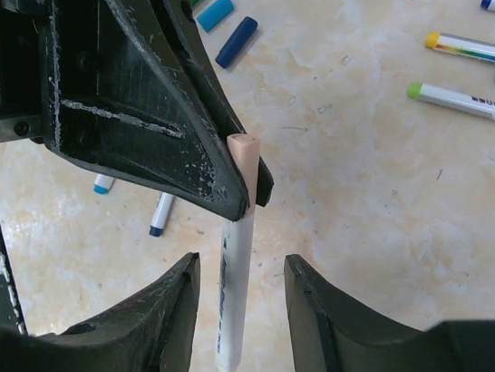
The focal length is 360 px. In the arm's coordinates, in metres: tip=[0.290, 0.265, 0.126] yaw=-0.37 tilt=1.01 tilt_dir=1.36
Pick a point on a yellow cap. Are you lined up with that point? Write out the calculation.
Yellow cap: pixel (432, 37)
Going straight down, the gripper lands at: (243, 260)
Offset right in the image ≈ 0.105 m
Offset up in the image ≈ 0.147 m
Image right, in the arm's axes = (cos(yaw), sin(yaw)) = (cos(-0.37), sin(-0.37)) = (0.932, -0.362)
Image up, in the arm's axes = (-sin(yaw), cos(yaw)) = (0.362, 0.932)
Move = offset right × image right + offset up × image up = 0.105 × (0.932, -0.362) + 0.147 × (0.362, 0.932) = (0.151, 0.099) m
Goal = tip + move = (0.290, 0.265) + (0.151, 0.099) = (0.441, 0.364) m
Length of the move = √(0.151² + 0.099²) = 0.181 m
Lined up (within 0.02 m)? 0.181 ≥ 0.02, so no
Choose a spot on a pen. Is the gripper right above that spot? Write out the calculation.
Pen: pixel (475, 105)
Going straight down, the gripper lands at: (243, 260)
Offset right in the image ≈ 0.127 m
Offset up in the image ≈ 0.096 m
Image right, in the arm's axes = (cos(yaw), sin(yaw)) = (cos(-0.37), sin(-0.37)) = (0.932, -0.362)
Image up, in the arm's axes = (-sin(yaw), cos(yaw)) = (0.362, 0.932)
Move = offset right × image right + offset up × image up = 0.127 × (0.932, -0.362) + 0.096 × (0.362, 0.932) = (0.153, 0.043) m
Goal = tip + move = (0.290, 0.265) + (0.153, 0.043) = (0.443, 0.308) m
Length of the move = √(0.153² + 0.043²) = 0.159 m
Lined up (within 0.02 m)? 0.159 ≥ 0.02, so no
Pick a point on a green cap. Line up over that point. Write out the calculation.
Green cap: pixel (414, 87)
Going straight down, the gripper lands at: (243, 260)
Offset right in the image ≈ 0.092 m
Offset up in the image ≈ 0.114 m
Image right, in the arm's axes = (cos(yaw), sin(yaw)) = (cos(-0.37), sin(-0.37)) = (0.932, -0.362)
Image up, in the arm's axes = (-sin(yaw), cos(yaw)) = (0.362, 0.932)
Move = offset right × image right + offset up × image up = 0.092 × (0.932, -0.362) + 0.114 × (0.362, 0.932) = (0.127, 0.073) m
Goal = tip + move = (0.290, 0.265) + (0.127, 0.073) = (0.417, 0.338) m
Length of the move = √(0.127² + 0.073²) = 0.146 m
Lined up to begin with (within 0.02 m)? 0.146 ≥ 0.02, so no
